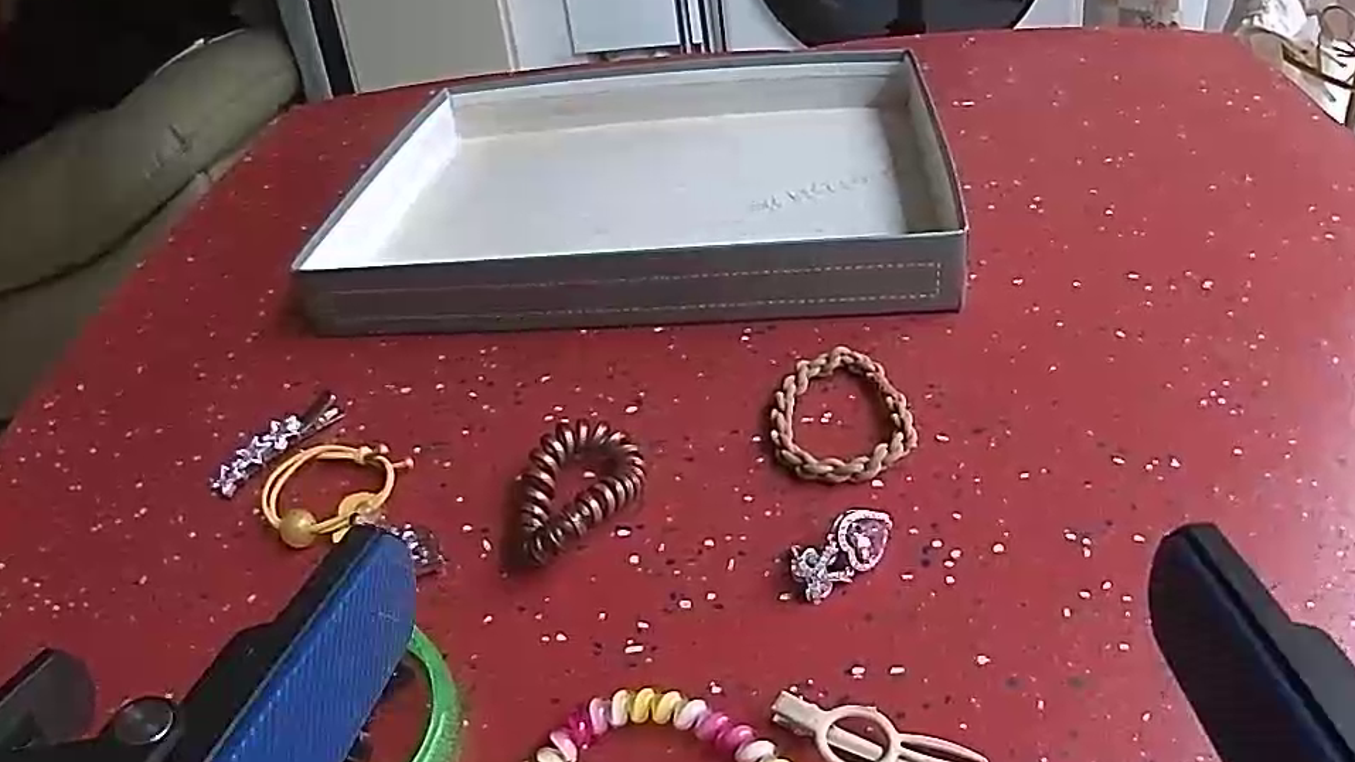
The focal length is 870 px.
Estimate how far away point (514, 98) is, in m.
0.52
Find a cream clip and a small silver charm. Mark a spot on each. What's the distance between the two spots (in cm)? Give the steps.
Cream clip: at (885, 754), depth ~ 19.2 cm
Small silver charm: at (843, 553), depth ~ 24.1 cm
Difference across the image ~ 4.0 cm
Depth difference = 24.1 - 19.2 = 4.9 cm
Total distance = sqrt(difference across the image**2 + depth difference**2) = sqrt(4.0**2 + 4.9**2) = 6.3 cm
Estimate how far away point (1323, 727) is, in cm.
6.3
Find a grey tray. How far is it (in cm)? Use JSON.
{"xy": [633, 291], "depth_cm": 34.2}
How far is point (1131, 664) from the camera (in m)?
0.21
